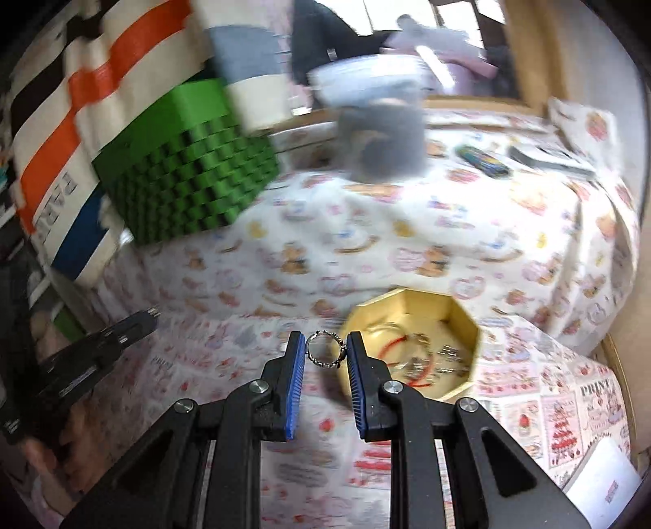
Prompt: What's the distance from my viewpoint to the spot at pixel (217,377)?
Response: 25.0 cm

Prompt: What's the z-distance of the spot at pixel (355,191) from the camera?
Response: 19.0 cm

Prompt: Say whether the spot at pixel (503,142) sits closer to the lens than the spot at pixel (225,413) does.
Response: no

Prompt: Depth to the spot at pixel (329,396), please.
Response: 21.0 cm

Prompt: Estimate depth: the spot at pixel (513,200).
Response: 14.9 cm

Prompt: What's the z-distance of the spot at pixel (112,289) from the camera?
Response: 40.2 cm

